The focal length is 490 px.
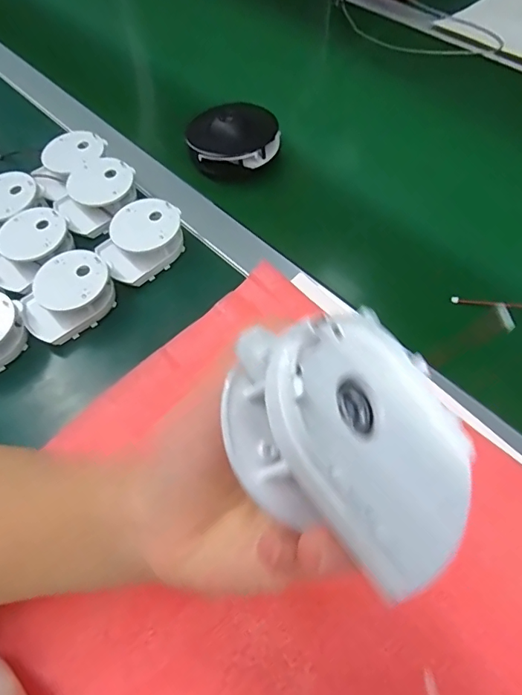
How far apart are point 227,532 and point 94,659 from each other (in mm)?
186

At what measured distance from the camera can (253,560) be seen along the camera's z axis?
173mm

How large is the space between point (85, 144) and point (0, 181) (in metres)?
0.092

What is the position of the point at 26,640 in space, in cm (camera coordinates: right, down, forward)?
(-13.9, 17.4, 28.9)

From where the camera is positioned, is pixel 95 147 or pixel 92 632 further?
pixel 95 147

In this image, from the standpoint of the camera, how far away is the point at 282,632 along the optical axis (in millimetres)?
286

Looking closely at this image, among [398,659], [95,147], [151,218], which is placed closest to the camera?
[398,659]

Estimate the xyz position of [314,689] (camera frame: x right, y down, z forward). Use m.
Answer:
(0.030, 0.190, 0.270)

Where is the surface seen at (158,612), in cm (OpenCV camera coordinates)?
(-6.3, 16.2, 29.7)

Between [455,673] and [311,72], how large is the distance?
0.948 meters

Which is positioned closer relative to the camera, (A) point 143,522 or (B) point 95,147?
(A) point 143,522

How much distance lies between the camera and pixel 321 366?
0.456ft

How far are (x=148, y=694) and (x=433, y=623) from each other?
0.169 meters

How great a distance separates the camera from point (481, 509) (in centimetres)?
30.3

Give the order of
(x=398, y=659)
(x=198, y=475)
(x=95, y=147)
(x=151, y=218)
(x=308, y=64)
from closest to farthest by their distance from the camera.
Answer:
(x=198, y=475) < (x=398, y=659) < (x=151, y=218) < (x=95, y=147) < (x=308, y=64)

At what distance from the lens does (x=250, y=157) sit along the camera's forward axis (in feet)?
1.600

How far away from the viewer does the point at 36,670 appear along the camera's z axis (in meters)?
0.284

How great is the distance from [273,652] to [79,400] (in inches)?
9.17

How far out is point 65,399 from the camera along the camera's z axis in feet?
1.296

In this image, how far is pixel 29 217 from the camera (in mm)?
455

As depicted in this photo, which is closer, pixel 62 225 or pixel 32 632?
pixel 32 632

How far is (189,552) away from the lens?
0.174 m

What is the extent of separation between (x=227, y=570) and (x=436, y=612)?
0.178 meters
